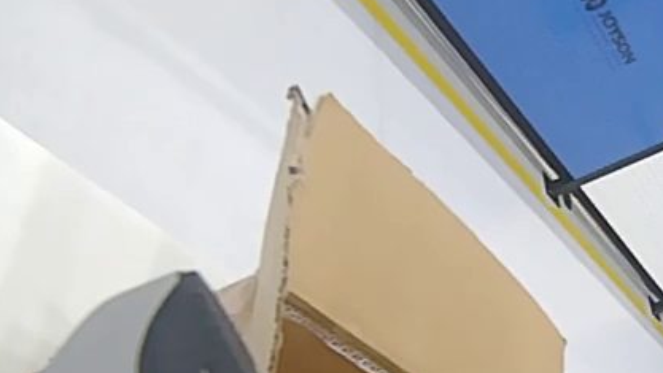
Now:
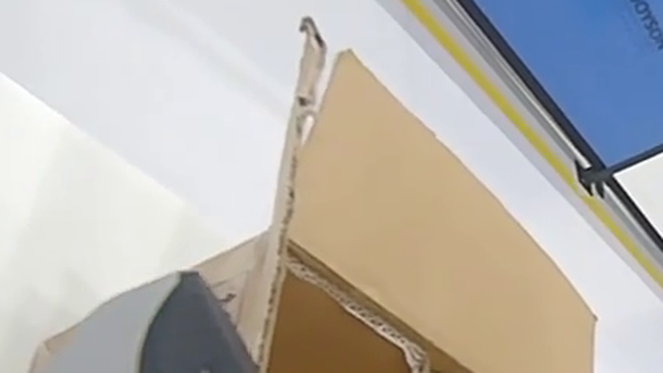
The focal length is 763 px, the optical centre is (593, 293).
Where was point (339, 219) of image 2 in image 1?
[322, 259]
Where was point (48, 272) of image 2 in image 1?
[21, 297]
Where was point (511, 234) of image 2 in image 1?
[479, 258]
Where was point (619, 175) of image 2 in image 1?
[586, 187]
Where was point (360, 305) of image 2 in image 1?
[332, 331]
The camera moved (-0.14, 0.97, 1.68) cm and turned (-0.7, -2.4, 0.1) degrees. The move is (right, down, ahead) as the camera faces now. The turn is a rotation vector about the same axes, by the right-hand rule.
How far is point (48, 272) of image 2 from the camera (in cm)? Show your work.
Same point in image 1: (21, 297)
Lens distortion: too large to triangulate
Depth: about 40.4 cm
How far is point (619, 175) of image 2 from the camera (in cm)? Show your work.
Same point in image 1: (586, 187)
Lens distortion: small
Without the rotation = (586, 187) rotated by (0.7, 2.4, -0.1) degrees = (618, 177)
Shift in y = 177 - 175 = 2 px, too small to triangulate
Depth: about 341.3 cm
